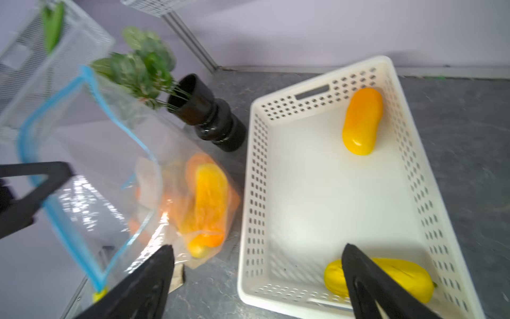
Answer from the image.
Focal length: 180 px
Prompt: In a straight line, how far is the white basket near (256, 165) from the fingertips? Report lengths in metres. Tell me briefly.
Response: 0.262 metres.

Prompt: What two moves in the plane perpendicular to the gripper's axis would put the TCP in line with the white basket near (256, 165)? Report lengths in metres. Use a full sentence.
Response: Move the gripper 0.001 metres to the left and 0.088 metres down.

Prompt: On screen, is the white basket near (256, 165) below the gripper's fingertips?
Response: No.

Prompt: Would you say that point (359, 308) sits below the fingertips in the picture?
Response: Yes.

